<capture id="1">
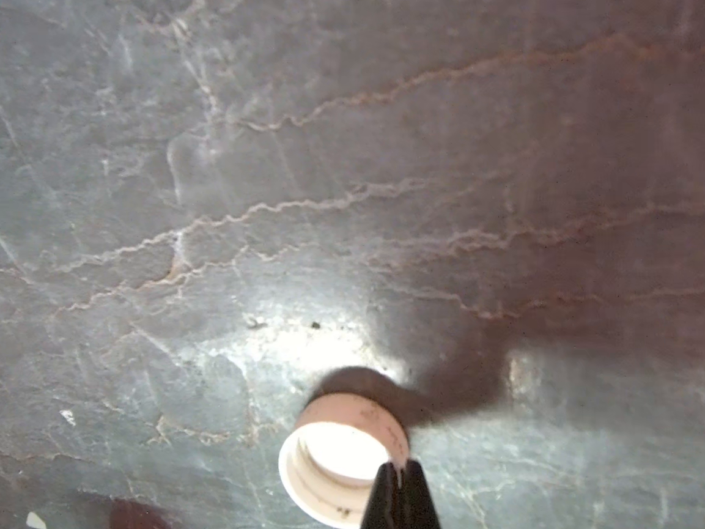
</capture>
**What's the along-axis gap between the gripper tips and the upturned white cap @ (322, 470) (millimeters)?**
13 mm.

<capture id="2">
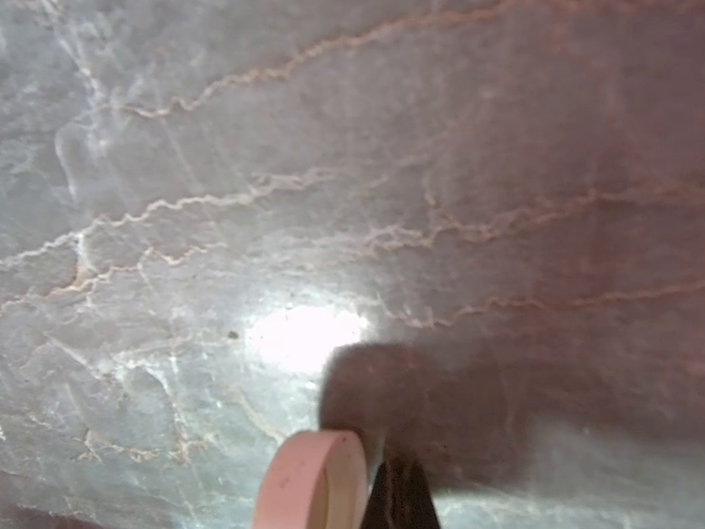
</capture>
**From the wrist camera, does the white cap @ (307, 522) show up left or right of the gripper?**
Left.

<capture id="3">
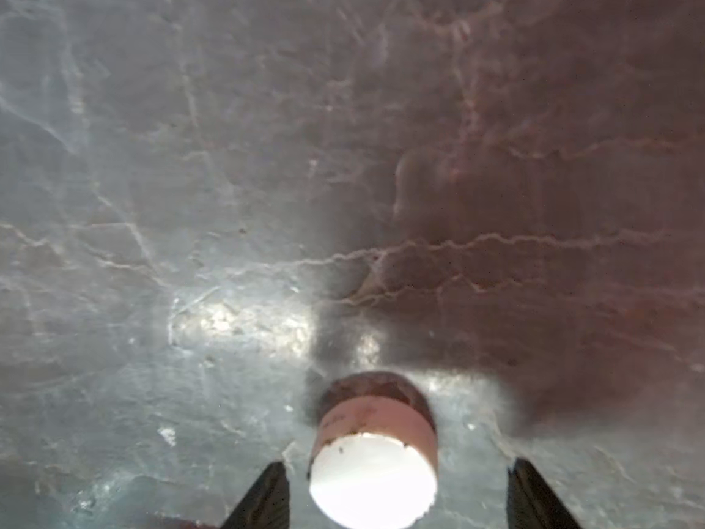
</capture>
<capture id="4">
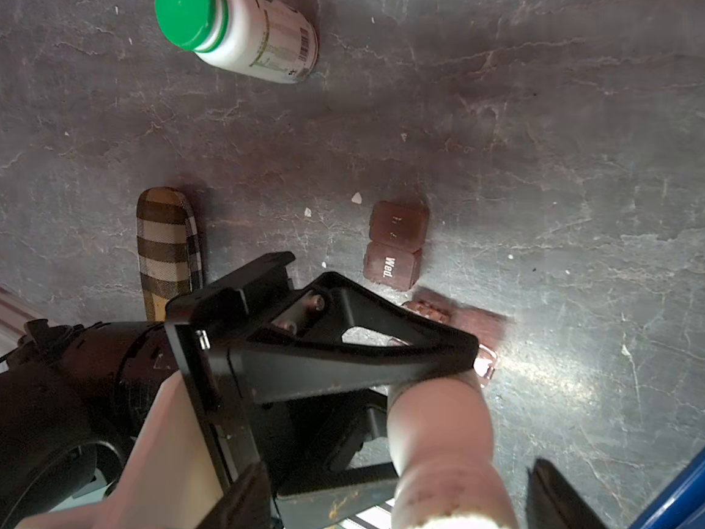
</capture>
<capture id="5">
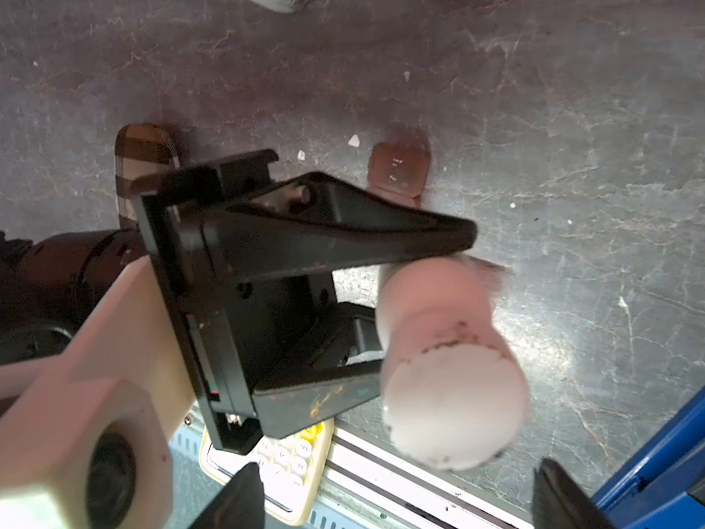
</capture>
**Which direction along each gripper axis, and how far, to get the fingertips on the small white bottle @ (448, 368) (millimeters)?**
12 mm right, 31 mm up and 3 mm forward.

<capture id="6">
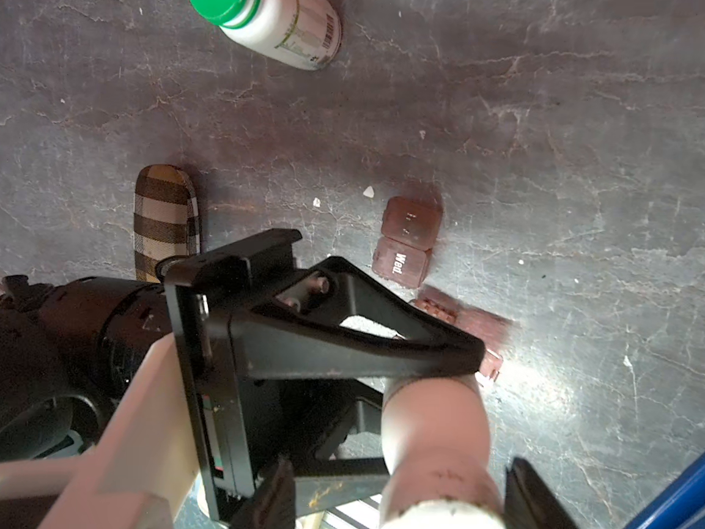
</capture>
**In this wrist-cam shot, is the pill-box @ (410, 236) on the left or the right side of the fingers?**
Right.

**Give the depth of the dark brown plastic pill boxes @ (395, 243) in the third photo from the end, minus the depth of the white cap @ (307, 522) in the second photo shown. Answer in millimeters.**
229 mm.

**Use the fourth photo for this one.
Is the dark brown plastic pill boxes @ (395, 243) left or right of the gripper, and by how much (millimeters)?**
4 mm right.

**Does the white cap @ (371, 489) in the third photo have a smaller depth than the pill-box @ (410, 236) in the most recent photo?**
Yes.

